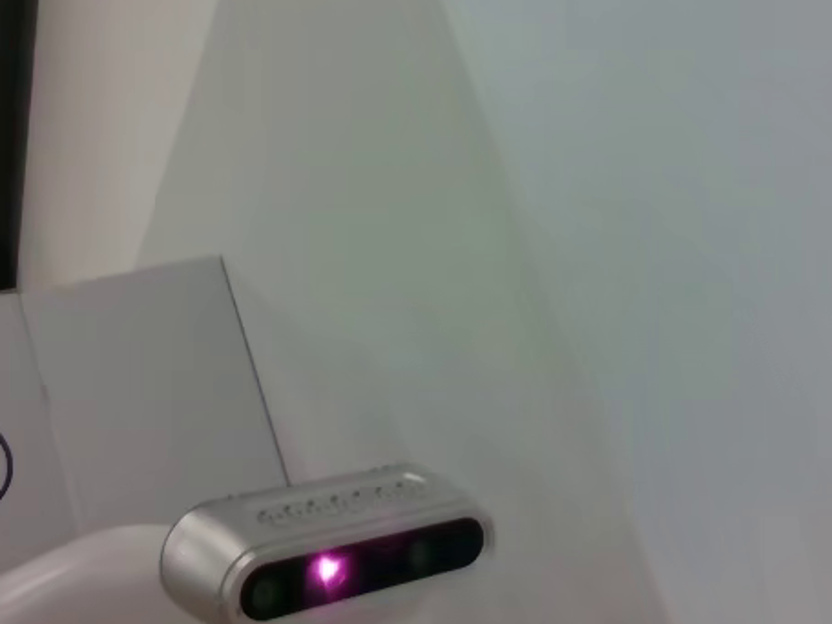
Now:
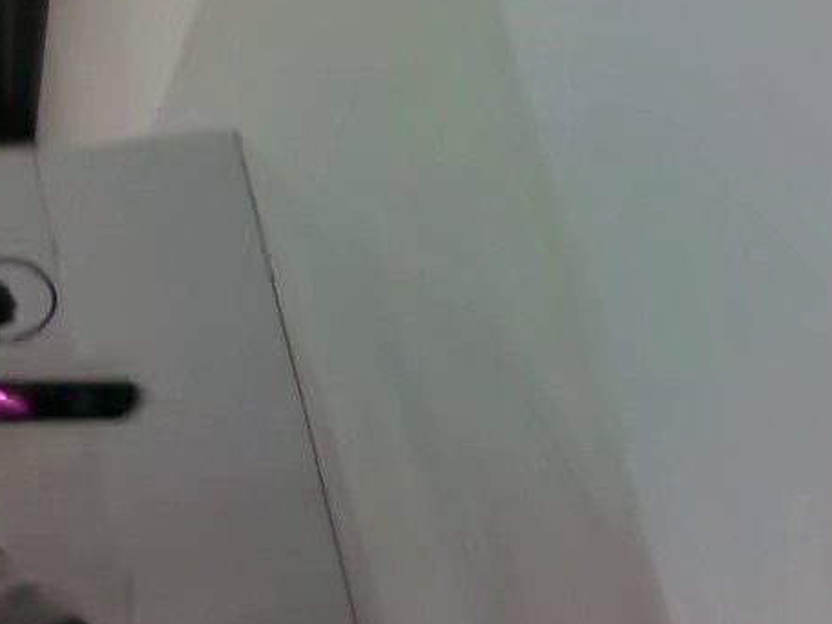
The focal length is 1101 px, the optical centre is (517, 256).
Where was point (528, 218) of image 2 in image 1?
[522, 309]
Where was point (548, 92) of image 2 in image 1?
[533, 183]
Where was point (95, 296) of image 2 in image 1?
[86, 431]
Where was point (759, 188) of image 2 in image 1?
[752, 256]
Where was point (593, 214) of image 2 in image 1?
[588, 298]
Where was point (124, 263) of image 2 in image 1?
[114, 396]
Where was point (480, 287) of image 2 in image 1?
[479, 384]
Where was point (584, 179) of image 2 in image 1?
[576, 265]
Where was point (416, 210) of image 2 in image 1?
[409, 313]
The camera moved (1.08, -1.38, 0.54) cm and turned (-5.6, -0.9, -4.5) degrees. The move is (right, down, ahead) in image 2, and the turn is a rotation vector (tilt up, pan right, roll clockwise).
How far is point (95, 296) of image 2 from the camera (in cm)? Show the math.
In image 1: (86, 431)
Lens distortion: small
Without the rotation = (86, 431) rotated by (5.6, 0.9, 4.5) degrees = (102, 288)
Shift in y = 288 - 296 = -8 px, too small to triangulate
Estimated depth ~ 195.7 cm
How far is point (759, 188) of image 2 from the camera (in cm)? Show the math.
In image 1: (752, 256)
Lens distortion: small
Without the rotation = (752, 256) rotated by (5.6, 0.9, 4.5) degrees = (775, 167)
Shift in y = 167 - 188 = -21 px
Pixels from centre = 167 - 256 = -89 px
Depth = (focal length * move down - pixels from centre * move ahead) / shift = (1101 * (-1.38) - (-89) * 0.54) / (-21) = (-1519.38 - (-48.06)) / (-21) = -1471.32 / (-21) = 70.1 cm
